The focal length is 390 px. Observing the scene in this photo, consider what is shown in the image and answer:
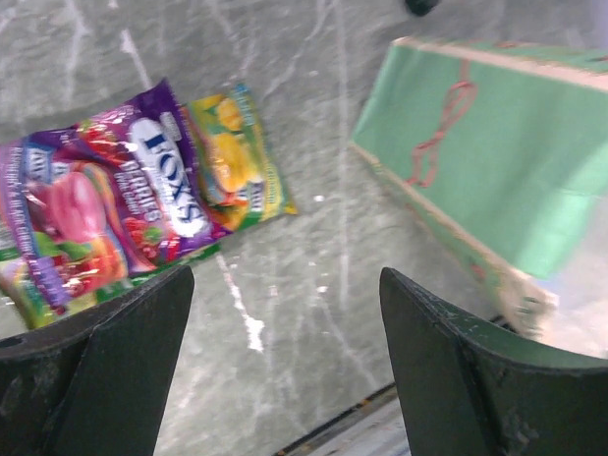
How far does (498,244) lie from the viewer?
9.70 inches

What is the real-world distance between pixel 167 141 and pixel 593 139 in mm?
278

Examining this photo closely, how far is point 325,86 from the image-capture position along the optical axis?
1.332ft

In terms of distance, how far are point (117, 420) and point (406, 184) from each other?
0.961ft

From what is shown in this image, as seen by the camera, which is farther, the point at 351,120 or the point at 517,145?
the point at 351,120

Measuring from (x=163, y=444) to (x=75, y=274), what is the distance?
0.188m

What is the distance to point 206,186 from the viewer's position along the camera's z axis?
1.082 ft

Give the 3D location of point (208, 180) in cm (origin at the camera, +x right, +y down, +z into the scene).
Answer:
(-8.2, -4.1, 33.1)

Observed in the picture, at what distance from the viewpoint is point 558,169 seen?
0.220 meters

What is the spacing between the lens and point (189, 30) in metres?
0.360

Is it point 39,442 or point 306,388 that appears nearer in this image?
point 39,442

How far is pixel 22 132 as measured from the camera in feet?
1.034

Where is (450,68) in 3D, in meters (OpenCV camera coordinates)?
(0.118, -0.129, 0.309)

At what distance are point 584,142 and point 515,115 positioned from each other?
0.051m

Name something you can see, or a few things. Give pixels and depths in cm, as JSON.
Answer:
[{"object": "purple-magenta packet", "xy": [96, 207], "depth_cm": 28.1}, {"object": "yellow-green packet", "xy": [234, 162], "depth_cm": 33.8}, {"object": "bag", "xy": [488, 167], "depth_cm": 26.2}]

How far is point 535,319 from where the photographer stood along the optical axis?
0.756 feet

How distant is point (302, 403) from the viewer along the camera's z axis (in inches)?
15.68

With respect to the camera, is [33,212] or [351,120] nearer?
[33,212]
